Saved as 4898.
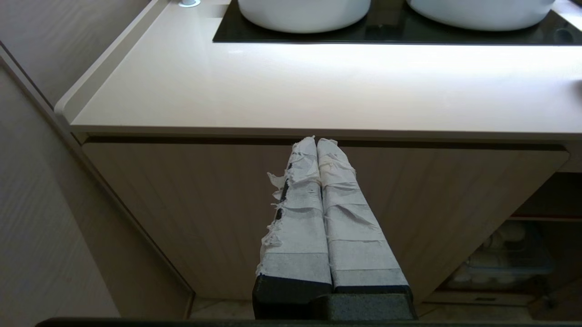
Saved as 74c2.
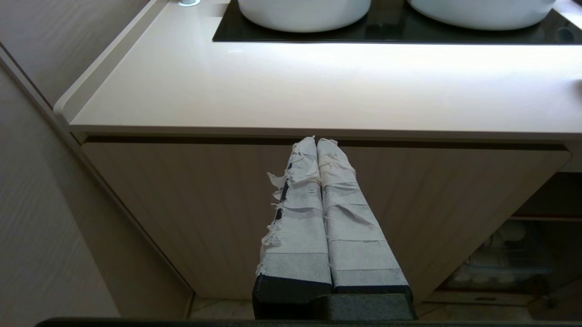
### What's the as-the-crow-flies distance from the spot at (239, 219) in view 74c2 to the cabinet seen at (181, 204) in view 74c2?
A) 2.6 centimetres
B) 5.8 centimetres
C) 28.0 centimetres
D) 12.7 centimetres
D

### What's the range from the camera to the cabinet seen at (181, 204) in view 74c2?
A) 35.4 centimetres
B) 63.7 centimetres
B

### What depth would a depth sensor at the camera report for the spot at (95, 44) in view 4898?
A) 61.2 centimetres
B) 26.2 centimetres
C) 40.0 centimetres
A

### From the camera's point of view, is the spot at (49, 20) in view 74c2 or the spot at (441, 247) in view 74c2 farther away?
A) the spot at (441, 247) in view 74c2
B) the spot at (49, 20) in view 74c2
A

